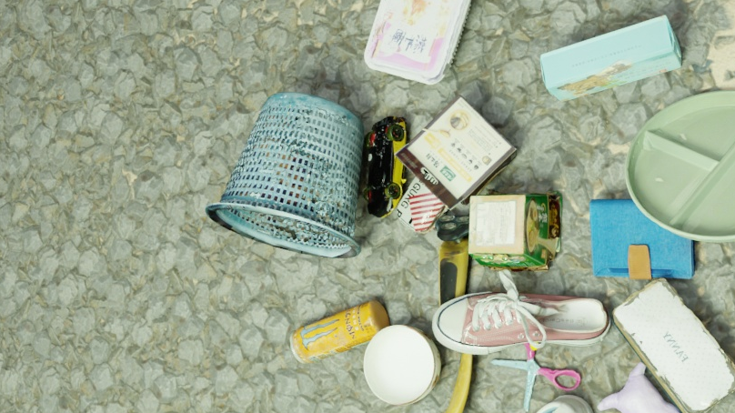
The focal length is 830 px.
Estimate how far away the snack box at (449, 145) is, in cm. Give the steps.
Opposite edges: (423, 184), (489, 123)
Real size parallel to the image plane ≈ 12.4 cm
Size in the image = √((489 − 423)² + (184 − 123)²) = 90 px
Distance = focal length × real size / size in the image = 830 × 12.4 / 90 = 114.4 cm
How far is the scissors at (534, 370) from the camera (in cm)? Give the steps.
Opposite edges: (523, 404), (581, 376)
Real size parallel to the image plane ≈ 8.9 cm
Size in the image = √((581 − 523)² + (404 − 376)²) = 64 px
Distance = focal length × real size / size in the image = 830 × 8.9 / 64 = 115.4 cm
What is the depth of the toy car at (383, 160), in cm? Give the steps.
Opposite edges: (387, 116), (383, 217)
Real size parallel to the image plane ≈ 14.9 cm
Size in the image = √((387 − 383)² + (217 − 116)²) = 101 px
Distance = focal length × real size / size in the image = 830 × 14.9 / 101 = 122.4 cm
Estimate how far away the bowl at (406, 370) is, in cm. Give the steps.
Opposite edges: (402, 325), (402, 405)
Real size parallel to the image plane ≈ 11.5 cm
Size in the image = 405 − 325 = 80 px
Distance = focal length × real size / size in the image = 830 × 11.5 / 80 = 119.3 cm
